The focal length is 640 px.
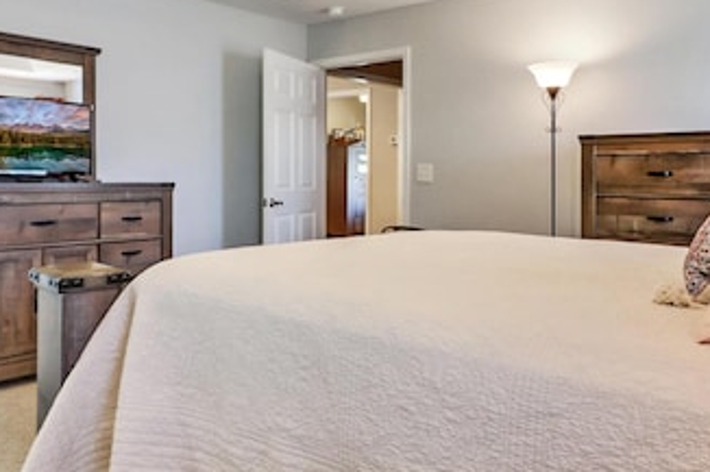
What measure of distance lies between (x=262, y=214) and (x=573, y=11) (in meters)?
2.57

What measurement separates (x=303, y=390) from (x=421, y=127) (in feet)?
11.3

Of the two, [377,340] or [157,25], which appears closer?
[377,340]

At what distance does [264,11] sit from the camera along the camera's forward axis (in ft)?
15.4

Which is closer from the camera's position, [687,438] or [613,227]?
[687,438]

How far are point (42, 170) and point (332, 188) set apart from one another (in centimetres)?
537

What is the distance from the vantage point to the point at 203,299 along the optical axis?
155 cm

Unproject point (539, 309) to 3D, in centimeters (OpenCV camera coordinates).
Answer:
(36, 14, 125)

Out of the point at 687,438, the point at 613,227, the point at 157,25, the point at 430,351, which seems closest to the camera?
the point at 687,438

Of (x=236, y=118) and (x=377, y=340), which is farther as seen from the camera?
(x=236, y=118)

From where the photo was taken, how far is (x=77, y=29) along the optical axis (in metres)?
3.78

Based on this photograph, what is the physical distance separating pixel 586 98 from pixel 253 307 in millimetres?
2975

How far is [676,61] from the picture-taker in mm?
3377

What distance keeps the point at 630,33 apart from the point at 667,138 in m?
0.90

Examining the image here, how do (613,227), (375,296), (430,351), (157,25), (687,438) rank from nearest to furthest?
(687,438)
(430,351)
(375,296)
(613,227)
(157,25)

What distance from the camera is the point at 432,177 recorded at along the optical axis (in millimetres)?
4489

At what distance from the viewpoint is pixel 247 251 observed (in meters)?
2.06

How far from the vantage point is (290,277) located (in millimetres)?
1596

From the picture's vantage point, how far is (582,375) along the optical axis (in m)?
0.95

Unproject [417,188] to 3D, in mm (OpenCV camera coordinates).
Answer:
(455, -358, 4597)

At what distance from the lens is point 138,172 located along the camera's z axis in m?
4.16

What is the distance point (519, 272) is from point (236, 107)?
3441 mm

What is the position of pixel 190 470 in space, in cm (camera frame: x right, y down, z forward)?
(-37, 52, 150)
